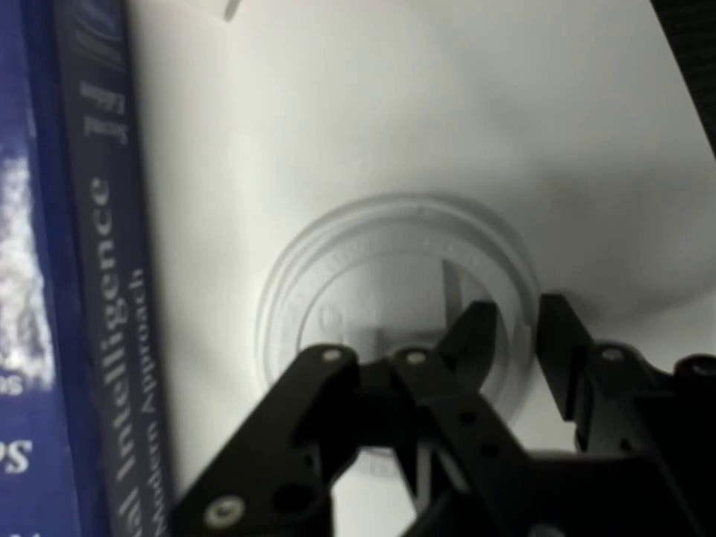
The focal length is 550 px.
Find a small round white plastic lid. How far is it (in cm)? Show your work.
Pixel: (380, 274)
Edges: (267, 282), (535, 317)
Span in pixels = √((535 - 267)² + (317 - 282)²) = 270 px
True span ≈ 8.2 cm
Distance from the camera = focal length × true span / span in pixels = 550 × 8.2 / 270 = 16.7 cm
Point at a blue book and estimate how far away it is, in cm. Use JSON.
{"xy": [48, 453], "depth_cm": 12.3}
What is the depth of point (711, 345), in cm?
18.0
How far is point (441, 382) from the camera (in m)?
0.12
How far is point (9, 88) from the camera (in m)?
0.11
